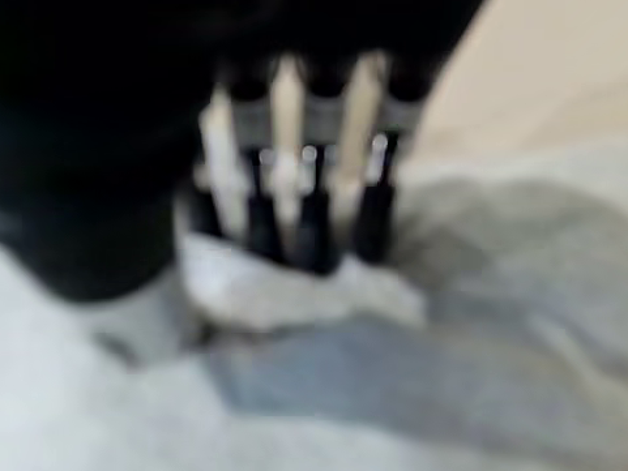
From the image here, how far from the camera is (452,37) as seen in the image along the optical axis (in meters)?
0.08

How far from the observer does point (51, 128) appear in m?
0.06

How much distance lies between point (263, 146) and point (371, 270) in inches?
2.74

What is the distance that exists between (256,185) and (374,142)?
0.04m

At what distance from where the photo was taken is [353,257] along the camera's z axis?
0.537 ft

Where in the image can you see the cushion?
[447,372]

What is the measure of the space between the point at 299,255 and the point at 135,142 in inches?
3.81

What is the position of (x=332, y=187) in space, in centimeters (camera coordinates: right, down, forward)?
(0.6, -1.6, 14.1)

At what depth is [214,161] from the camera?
0.16 metres

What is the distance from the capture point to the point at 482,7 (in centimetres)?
8.1

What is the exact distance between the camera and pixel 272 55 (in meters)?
0.08

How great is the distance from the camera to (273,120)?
124 millimetres

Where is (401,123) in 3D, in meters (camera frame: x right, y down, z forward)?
(0.023, -0.029, 0.109)

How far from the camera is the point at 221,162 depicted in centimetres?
15.8
